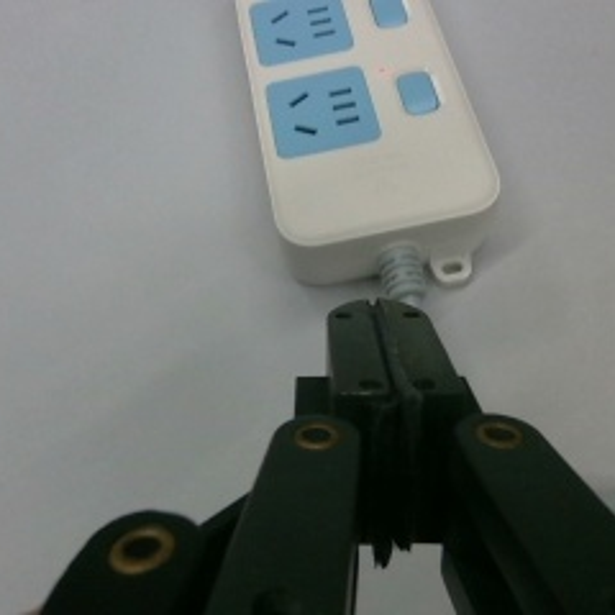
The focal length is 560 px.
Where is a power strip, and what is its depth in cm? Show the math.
Position in the image: (367, 155)
Edges: (263, 157), (475, 120)
Size in pixels = √((475 - 263)² + (157 - 120)²) = 215 px
Actual size ≈ 7.0 cm
Distance from the camera = focal length × actual size / size in pixels = 560 × 7.0 / 215 = 18.2 cm
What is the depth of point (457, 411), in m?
0.081
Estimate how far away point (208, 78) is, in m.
0.238
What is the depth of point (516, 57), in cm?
23.0
